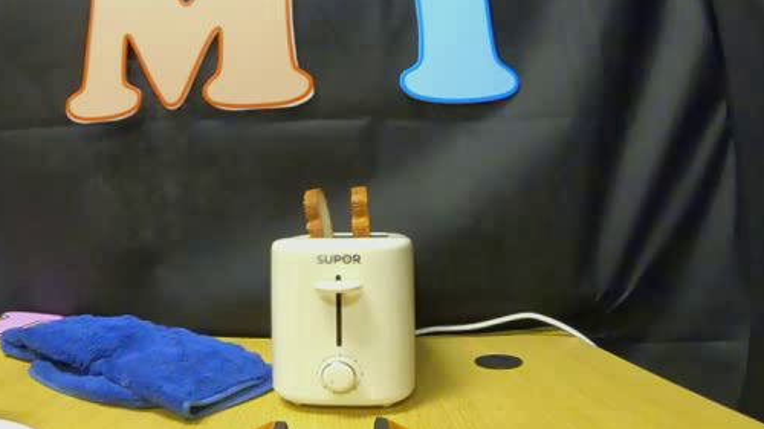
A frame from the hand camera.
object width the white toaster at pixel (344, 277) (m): 0.13
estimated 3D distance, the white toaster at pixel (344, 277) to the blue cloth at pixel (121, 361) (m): 0.27
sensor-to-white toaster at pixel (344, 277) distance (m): 0.42
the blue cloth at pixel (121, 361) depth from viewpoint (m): 0.47
